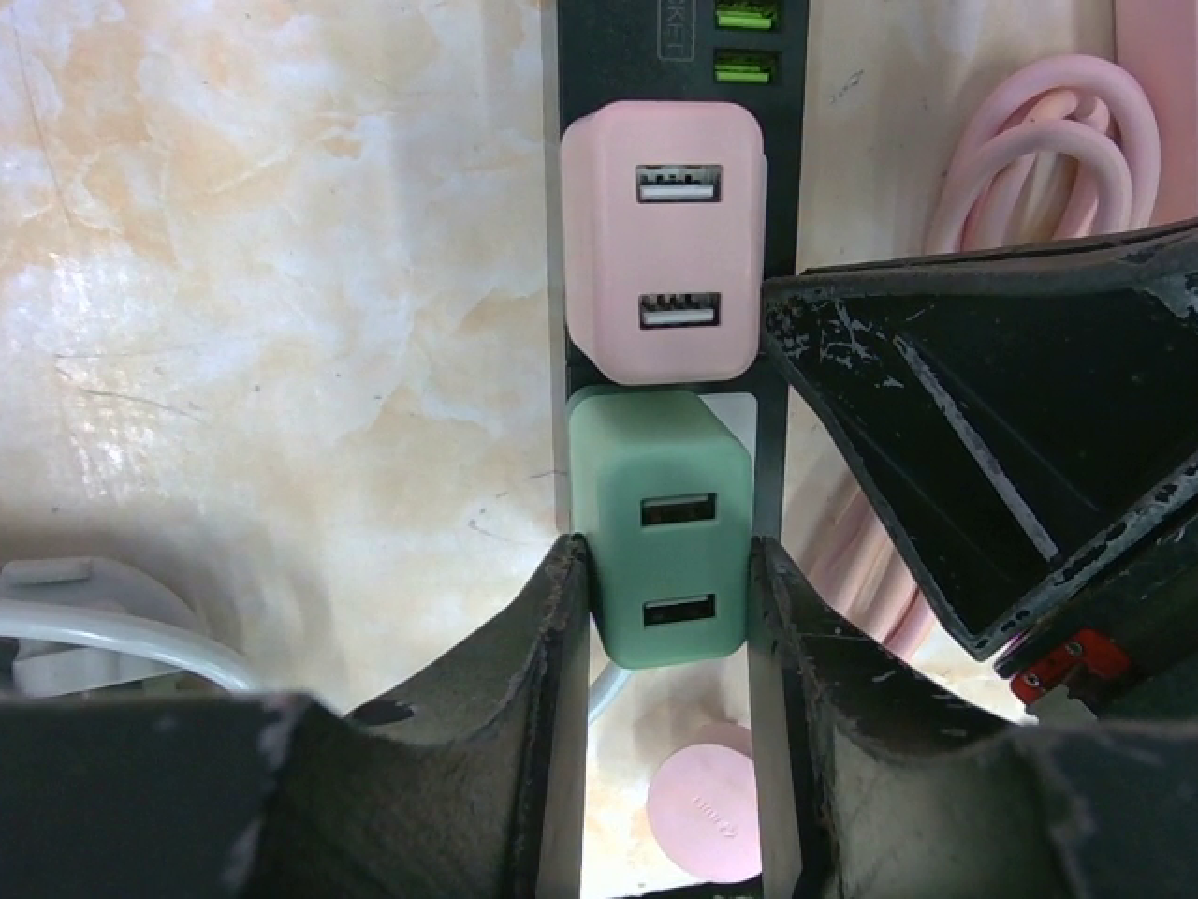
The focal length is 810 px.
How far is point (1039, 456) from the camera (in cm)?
12.2
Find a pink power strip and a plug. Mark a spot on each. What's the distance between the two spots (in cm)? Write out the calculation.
Pink power strip: at (1193, 42), depth: about 17.7 cm
Plug: at (663, 160), depth: about 11.1 cm
Offset in the image plane: about 12.7 cm
Depth offset = 17.7 - 11.1 = 6.6 cm
Straight-line distance = sqrt(offset in the image plane^2 + depth offset^2) = sqrt(12.7^2 + 6.6^2) = 14.3 cm
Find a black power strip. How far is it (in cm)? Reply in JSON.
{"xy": [629, 47], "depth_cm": 14.8}
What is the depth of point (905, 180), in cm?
19.9
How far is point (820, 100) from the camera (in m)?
0.189
